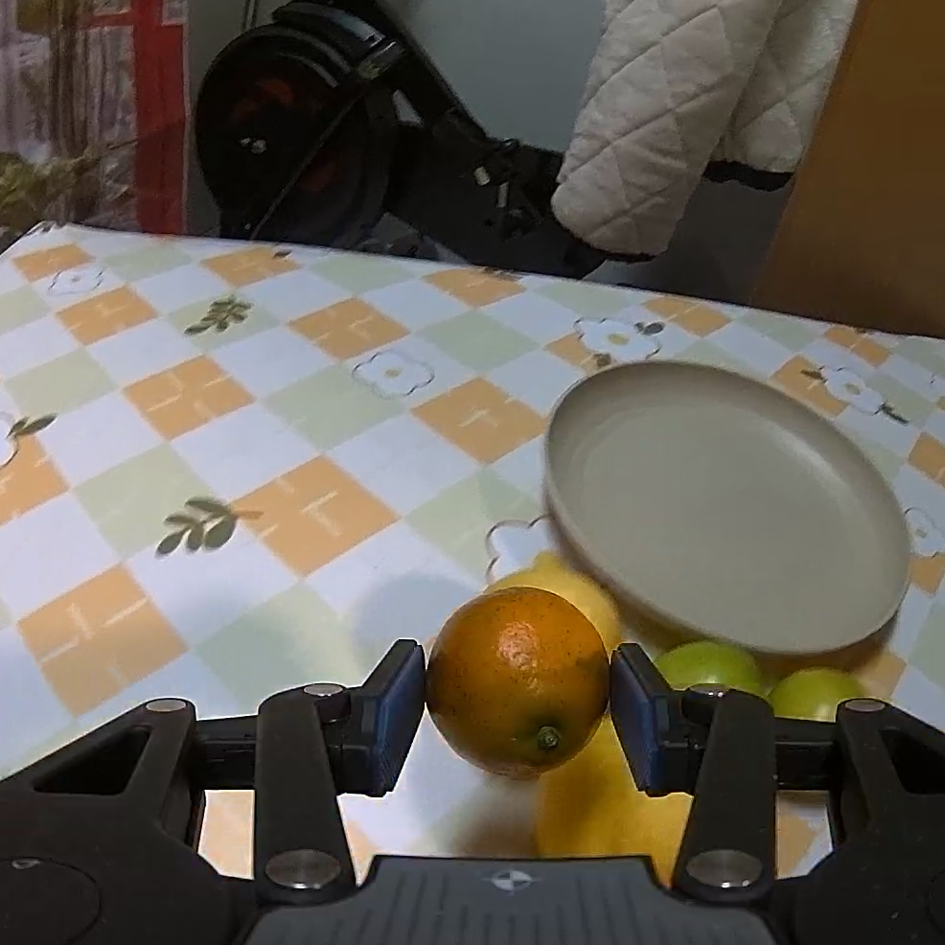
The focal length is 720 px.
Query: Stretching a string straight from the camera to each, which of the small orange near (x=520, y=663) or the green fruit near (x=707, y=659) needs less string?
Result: The small orange.
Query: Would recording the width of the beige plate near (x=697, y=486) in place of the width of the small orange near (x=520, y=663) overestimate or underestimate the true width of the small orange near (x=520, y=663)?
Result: Overestimate.
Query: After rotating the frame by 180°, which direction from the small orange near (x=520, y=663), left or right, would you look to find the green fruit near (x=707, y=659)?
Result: Left.
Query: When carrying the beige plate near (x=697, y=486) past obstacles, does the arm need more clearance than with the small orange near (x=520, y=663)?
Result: Yes.
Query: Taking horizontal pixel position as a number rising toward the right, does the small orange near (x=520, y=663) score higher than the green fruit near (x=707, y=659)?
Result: No.
